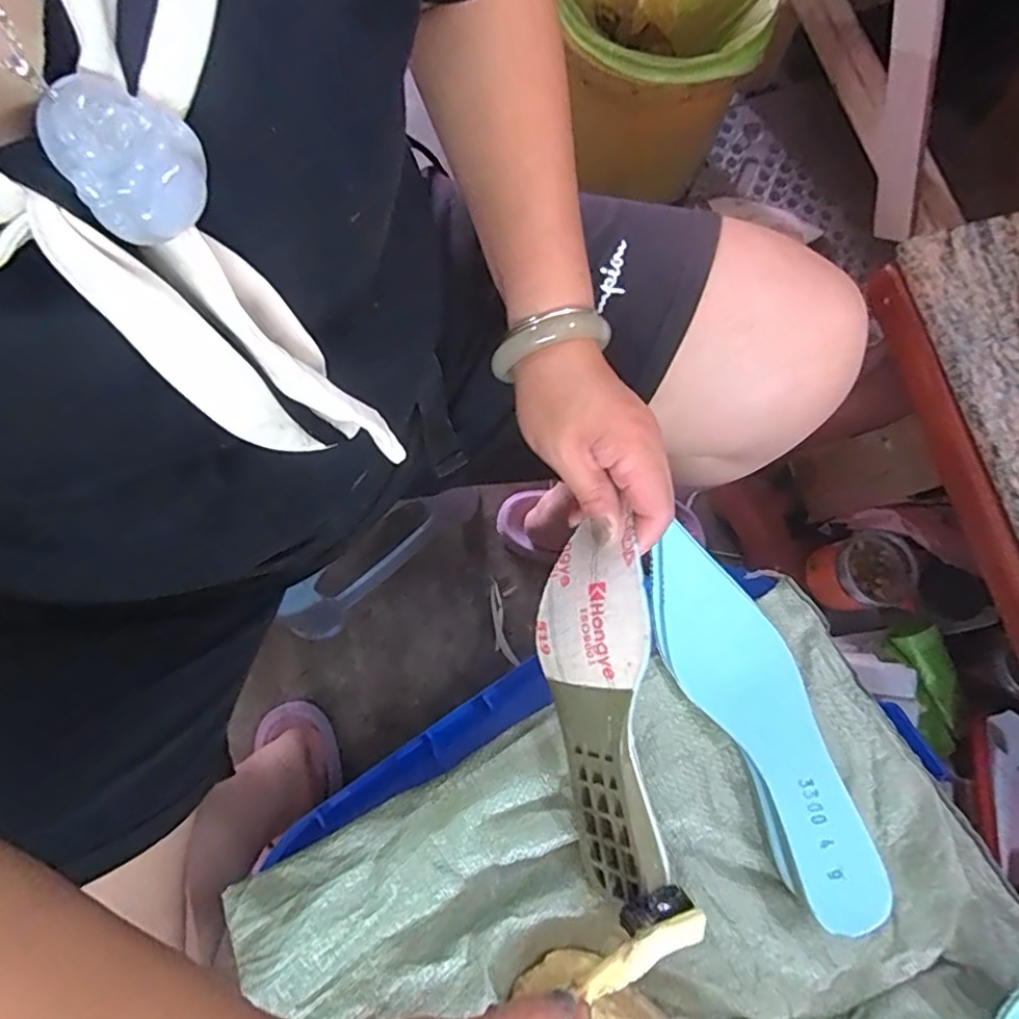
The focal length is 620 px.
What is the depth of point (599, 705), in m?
0.346
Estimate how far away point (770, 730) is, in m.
0.385
